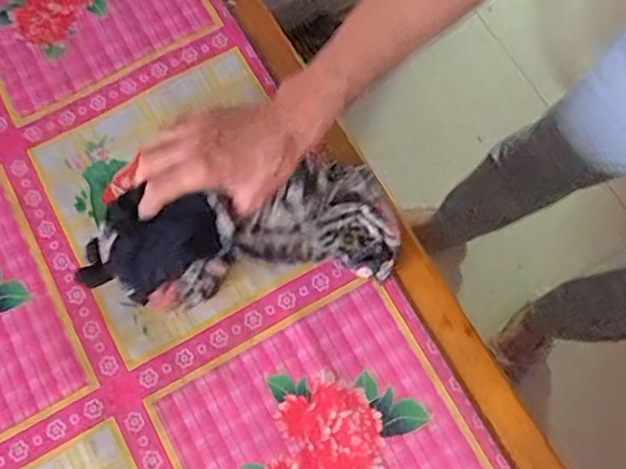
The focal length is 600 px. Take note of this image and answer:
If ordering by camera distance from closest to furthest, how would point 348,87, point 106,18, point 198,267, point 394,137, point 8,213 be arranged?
point 348,87
point 198,267
point 8,213
point 106,18
point 394,137

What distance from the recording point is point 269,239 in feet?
1.65

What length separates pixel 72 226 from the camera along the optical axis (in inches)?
21.33

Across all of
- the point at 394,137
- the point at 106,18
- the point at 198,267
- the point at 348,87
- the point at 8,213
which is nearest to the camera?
the point at 348,87

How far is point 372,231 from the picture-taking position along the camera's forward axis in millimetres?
527

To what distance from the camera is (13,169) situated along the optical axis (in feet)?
1.82

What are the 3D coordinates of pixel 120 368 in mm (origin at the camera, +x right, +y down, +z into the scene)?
(-162, 113, 504)

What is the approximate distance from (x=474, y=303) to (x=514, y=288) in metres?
0.08

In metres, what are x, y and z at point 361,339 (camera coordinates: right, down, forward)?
(0.041, 0.089, 0.505)

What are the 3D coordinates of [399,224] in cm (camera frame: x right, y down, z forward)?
(7.6, -0.9, 52.2)

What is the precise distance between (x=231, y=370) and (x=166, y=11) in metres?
0.37

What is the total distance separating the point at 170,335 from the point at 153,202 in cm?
11.8

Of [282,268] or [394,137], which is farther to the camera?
[394,137]

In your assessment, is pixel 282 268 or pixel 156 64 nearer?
pixel 282 268

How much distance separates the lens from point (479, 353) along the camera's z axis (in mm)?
507

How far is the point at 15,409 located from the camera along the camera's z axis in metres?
0.49

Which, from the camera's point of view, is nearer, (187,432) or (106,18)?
(187,432)

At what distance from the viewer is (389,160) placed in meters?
1.36

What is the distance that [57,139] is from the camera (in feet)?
1.85

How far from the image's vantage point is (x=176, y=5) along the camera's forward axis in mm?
611

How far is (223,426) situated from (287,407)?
5.5 cm

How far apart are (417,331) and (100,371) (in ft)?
0.89

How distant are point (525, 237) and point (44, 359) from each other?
0.96 meters
